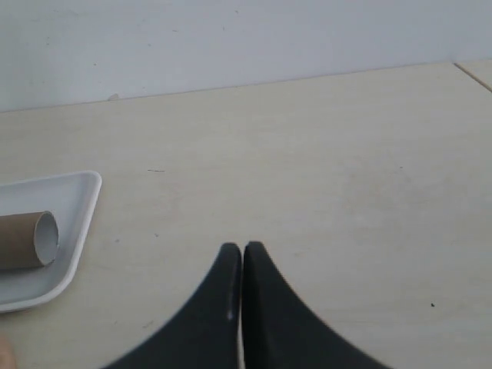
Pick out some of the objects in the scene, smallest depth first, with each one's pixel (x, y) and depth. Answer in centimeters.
1. brown cylinder: [28, 240], 32.8 cm
2. white tray: [71, 198], 44.3 cm

